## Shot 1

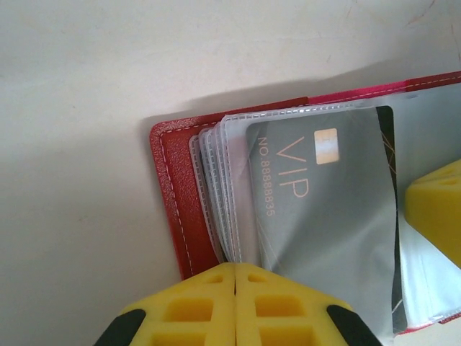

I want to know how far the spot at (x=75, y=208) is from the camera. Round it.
8 centimetres

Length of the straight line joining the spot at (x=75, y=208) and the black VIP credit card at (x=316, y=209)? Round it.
8 centimetres

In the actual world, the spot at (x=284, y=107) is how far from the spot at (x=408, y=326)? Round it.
10 centimetres

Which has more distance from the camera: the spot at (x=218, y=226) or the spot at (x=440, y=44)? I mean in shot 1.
the spot at (x=440, y=44)

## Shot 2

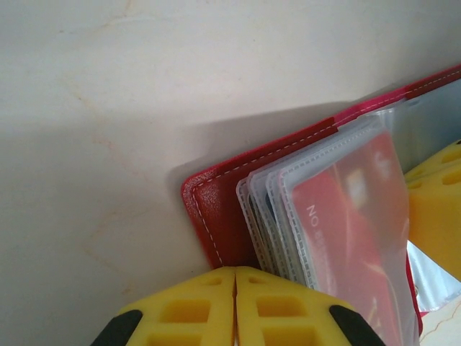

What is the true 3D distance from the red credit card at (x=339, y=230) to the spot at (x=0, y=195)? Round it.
9 centimetres

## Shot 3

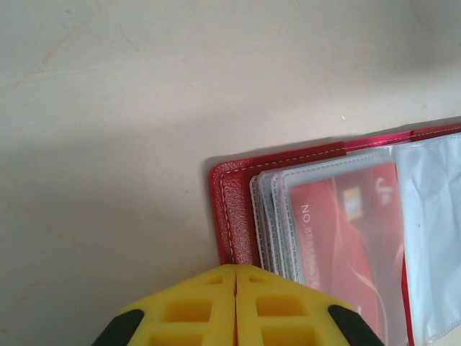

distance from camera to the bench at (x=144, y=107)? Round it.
8 centimetres

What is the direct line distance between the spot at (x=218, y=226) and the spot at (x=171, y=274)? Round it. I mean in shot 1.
2 centimetres

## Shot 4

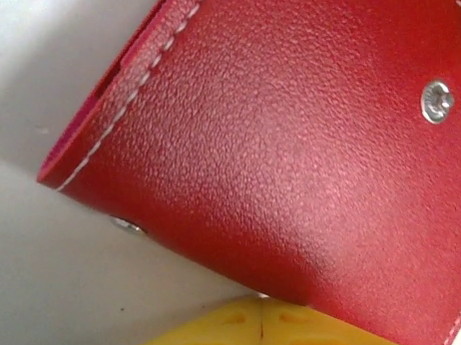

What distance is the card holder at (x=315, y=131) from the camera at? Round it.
7 centimetres

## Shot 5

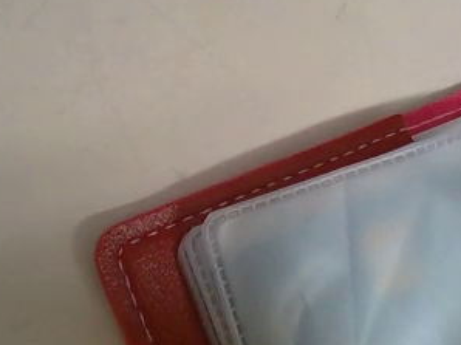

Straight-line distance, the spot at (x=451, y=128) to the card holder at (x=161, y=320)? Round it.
6 centimetres

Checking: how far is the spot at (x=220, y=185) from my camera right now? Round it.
10 centimetres

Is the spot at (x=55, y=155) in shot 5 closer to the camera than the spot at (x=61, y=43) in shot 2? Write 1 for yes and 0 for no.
0

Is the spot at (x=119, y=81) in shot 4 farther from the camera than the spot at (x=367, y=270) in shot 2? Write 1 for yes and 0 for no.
0

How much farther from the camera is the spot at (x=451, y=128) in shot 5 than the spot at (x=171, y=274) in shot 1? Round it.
2 centimetres

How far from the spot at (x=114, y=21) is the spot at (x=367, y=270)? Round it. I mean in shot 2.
10 centimetres

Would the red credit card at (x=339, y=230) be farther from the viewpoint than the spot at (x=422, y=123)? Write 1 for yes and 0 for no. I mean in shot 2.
0

